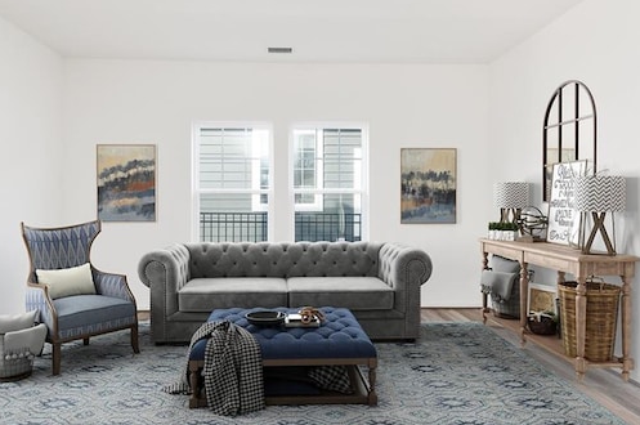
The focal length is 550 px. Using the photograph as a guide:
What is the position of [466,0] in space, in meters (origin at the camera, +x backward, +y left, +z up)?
(-4.48, -1.18, 1.70)

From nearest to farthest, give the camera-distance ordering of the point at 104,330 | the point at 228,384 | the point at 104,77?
the point at 228,384
the point at 104,330
the point at 104,77

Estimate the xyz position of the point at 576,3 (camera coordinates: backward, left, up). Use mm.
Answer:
(-4603, -2095, 1714)

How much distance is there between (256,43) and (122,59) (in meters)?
1.73

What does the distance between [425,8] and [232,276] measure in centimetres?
307

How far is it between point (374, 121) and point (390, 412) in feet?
12.9

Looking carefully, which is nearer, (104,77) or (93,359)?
(93,359)

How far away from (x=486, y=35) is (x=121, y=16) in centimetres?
342

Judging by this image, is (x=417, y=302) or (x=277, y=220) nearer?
(x=417, y=302)

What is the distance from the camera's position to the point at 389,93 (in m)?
6.54

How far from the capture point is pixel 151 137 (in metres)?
6.31

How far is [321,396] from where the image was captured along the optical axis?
11.4 feet

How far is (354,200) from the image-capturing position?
6701 millimetres

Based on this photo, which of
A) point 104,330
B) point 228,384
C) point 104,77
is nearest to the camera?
point 228,384

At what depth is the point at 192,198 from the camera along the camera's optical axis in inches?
253

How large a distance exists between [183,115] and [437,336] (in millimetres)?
3684

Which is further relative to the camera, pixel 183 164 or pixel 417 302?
pixel 183 164

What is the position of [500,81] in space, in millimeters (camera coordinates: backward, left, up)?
(-6273, -2015, 1465)

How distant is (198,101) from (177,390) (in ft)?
12.2

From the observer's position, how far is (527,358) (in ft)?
14.7

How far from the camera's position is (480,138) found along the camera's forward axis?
6.64m

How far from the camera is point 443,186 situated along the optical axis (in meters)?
6.61

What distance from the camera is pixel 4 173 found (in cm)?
489
